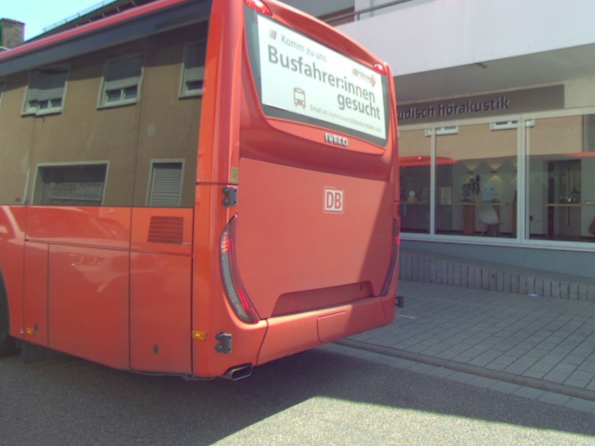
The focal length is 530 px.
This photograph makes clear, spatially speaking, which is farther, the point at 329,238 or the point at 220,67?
the point at 329,238

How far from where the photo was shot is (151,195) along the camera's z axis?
3.56 meters

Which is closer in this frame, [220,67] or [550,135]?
[220,67]

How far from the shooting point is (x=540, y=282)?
8.14m

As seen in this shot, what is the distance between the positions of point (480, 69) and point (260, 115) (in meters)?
5.97

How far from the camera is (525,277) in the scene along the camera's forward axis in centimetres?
830

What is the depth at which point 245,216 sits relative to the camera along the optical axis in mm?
3143

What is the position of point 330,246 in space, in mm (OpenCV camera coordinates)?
(242, 159, 3781)

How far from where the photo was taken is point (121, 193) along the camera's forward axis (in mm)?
3823

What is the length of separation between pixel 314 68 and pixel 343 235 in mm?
1191

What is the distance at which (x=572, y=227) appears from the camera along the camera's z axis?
13815 millimetres

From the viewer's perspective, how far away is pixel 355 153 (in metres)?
4.06

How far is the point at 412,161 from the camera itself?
16.1 ft

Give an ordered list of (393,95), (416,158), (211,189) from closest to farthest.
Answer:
(211,189) → (393,95) → (416,158)

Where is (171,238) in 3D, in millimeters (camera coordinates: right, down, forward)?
(-798, 93, 3451)

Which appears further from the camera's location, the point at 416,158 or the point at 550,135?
the point at 550,135

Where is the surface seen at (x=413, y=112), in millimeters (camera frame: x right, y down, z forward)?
(1110, -1031, 4926)

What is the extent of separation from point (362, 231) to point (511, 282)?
17.3 ft

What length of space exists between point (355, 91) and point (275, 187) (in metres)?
1.21

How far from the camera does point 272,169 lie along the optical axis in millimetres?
3324

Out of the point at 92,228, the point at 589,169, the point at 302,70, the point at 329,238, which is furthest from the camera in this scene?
the point at 589,169

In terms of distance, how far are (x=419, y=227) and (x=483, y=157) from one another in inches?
411

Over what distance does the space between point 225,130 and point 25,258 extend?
2504 millimetres
